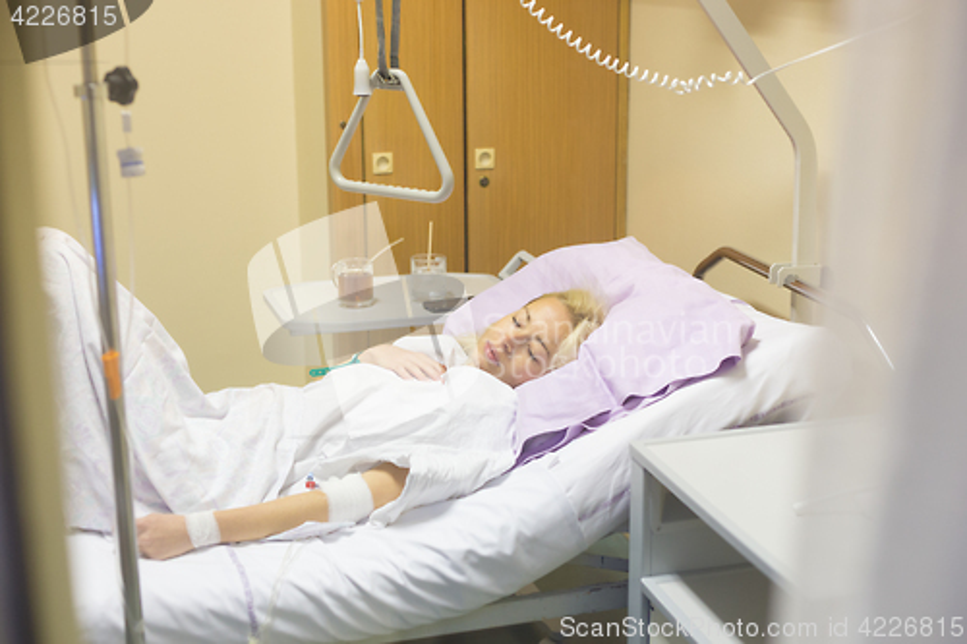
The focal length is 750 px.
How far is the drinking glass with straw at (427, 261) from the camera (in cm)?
205.3
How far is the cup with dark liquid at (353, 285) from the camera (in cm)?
191.5
